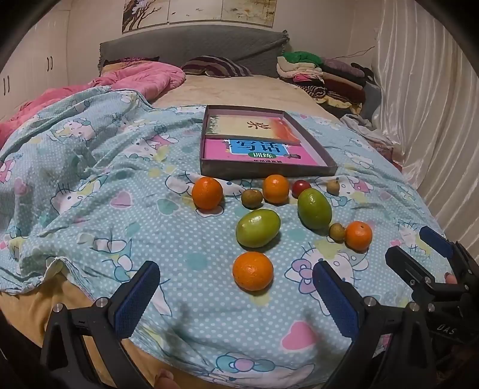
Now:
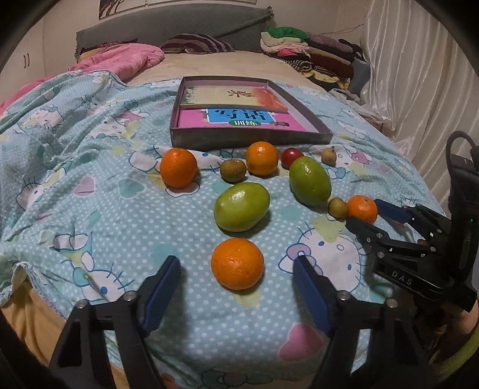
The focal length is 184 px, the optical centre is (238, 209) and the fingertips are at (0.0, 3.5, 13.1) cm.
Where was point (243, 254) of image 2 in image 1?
[258, 263]
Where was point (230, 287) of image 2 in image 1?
[246, 288]
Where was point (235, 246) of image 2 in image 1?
[252, 257]
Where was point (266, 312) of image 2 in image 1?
[273, 310]
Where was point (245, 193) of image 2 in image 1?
[261, 218]
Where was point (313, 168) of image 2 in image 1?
[317, 198]
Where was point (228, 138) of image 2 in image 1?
[249, 170]
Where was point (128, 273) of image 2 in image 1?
[165, 274]
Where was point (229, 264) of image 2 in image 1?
[247, 270]
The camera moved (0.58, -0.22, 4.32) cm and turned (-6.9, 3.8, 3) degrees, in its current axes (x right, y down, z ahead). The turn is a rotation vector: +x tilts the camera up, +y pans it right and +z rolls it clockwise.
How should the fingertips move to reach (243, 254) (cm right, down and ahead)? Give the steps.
In image 1: (258, 263)
Lens distortion: small
Corrected for the turn = (258, 263) rotated by (6.9, -3.8, -3) degrees = (247, 239)
Disparity in y = 239 - 254 = -15 px
Pixels from centre = 239 - 209 = 30 px
Depth = (focal length × move down - pixels from centre × move ahead) / disparity = (184 × (-0.22) - 30 × 4.32) / (-15) = (-40.48 - 129.6) / (-15) = -170.08 / (-15) = 11.3 cm
Right of the camera = (x - centre x) × depth / focal length = (243 - 238) × 11.3 / 184 = 0.3 cm
Down from the camera = (y - centre y) × depth / focal length = (254 - 209) × 11.3 / 184 = 2.8 cm
From the fingertips = (right, down, depth) - fingertips = (0.3, 2.8, 11.3) - (0.0, 3.5, 13.1) = (0.3, -0.7, -1.8) cm
Between the fingers? maybe
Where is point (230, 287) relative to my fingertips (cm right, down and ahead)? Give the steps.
In image 1: (246, 288)
Lens distortion: small
Corrected for the turn = (246, 288) rotated by (6.9, -3.8, -3) degrees = (237, 263)
Disparity in y = 263 - 287 = -24 px
Pixels from centre = 263 - 209 = 54 px
Depth = (focal length × move down - pixels from centre × move ahead) / disparity = (184 × (-0.22) - 54 × 4.32) / (-24) = (-40.48 - 233.28) / (-24) = -273.76 / (-24) = 11.4 cm
Right of the camera ≈ -0.5 cm
Down from the camera ≈ 5.2 cm
From the fingertips = (right, down, depth) - fingertips = (-0.5, 5.2, 11.4) - (0.0, 3.5, 13.1) = (-0.5, 1.7, -1.7) cm
Between the fingers? maybe
